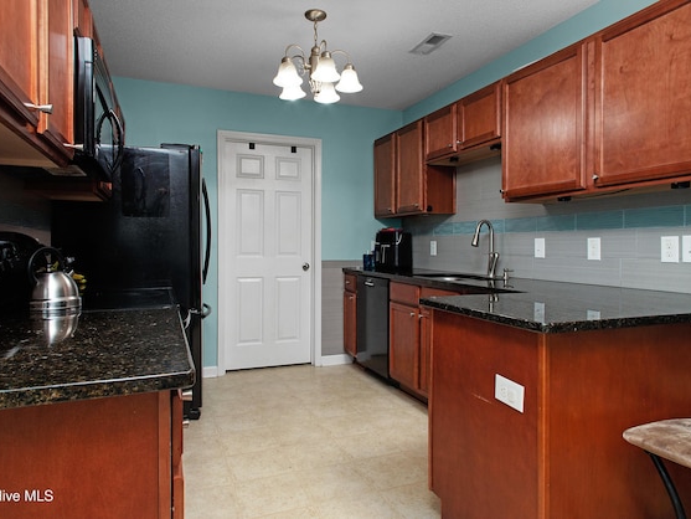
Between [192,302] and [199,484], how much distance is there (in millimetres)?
1096

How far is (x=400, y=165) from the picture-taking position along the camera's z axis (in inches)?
159

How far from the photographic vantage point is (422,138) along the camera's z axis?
3.69 meters

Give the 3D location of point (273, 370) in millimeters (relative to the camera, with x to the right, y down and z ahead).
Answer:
(-659, 1014, 4197)

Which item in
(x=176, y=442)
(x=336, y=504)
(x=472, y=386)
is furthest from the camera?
(x=336, y=504)

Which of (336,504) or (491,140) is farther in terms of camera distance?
(491,140)

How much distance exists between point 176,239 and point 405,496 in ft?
6.26

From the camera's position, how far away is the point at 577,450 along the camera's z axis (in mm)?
1409

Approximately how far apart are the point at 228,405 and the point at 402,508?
1.69 meters

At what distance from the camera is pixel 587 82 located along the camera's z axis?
88.4 inches

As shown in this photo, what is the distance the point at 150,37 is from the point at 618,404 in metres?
3.23

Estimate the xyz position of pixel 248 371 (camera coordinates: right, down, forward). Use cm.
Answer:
(-88, 102, 415)

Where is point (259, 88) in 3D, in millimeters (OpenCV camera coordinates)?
(-737, -1468, 3948)

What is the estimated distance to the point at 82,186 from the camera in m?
2.00

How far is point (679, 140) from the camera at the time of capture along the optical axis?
1.85m

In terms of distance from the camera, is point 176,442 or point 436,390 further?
point 436,390

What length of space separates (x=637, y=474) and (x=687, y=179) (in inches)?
45.6

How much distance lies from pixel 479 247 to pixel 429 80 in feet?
4.70

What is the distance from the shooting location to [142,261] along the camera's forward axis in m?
2.73

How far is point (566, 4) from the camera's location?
102 inches

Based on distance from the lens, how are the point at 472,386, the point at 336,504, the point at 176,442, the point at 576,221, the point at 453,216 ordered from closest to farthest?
the point at 176,442, the point at 472,386, the point at 336,504, the point at 576,221, the point at 453,216

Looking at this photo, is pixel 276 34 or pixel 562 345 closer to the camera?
pixel 562 345

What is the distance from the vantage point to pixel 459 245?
380 centimetres
